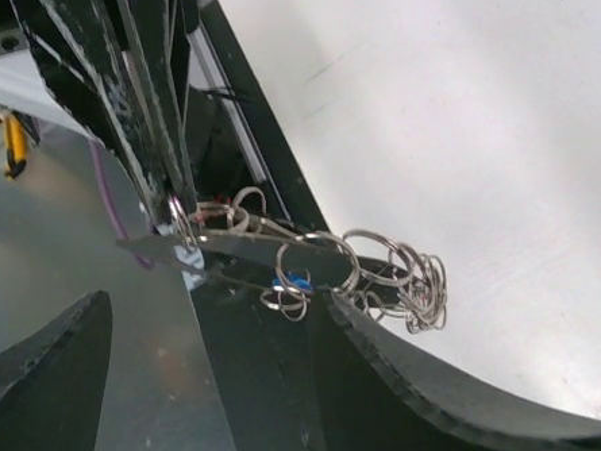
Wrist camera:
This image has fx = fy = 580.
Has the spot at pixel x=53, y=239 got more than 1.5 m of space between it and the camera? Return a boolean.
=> false
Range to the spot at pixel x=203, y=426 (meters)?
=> 0.545 m
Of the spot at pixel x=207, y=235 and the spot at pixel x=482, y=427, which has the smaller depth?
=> the spot at pixel x=482, y=427
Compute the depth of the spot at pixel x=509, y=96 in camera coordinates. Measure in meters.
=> 0.525 m
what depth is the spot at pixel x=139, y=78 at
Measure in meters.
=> 0.153 m
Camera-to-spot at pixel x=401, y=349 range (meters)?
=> 0.107 m
